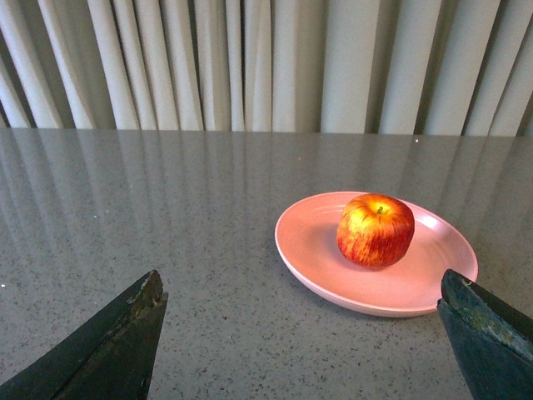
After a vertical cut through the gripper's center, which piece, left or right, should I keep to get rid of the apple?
Left

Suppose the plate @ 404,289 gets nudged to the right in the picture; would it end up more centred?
No

